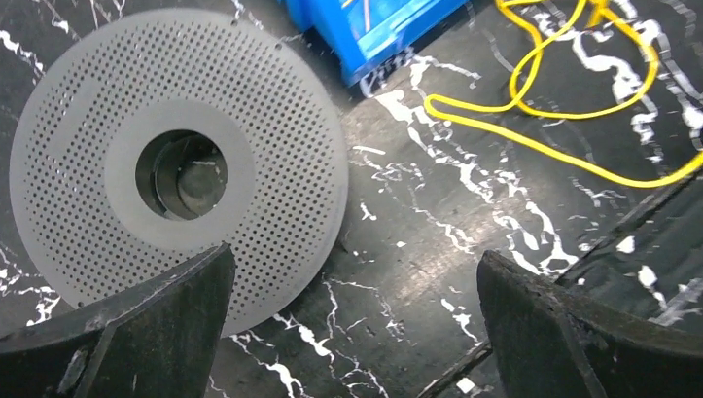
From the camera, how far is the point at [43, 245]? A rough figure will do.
roughly 246 millimeters
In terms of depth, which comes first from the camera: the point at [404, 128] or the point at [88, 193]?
the point at [88, 193]
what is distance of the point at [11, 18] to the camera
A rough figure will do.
roughly 317 millimeters
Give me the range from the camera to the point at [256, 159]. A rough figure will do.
roughly 250 millimeters
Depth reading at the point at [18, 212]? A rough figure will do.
roughly 246 millimeters
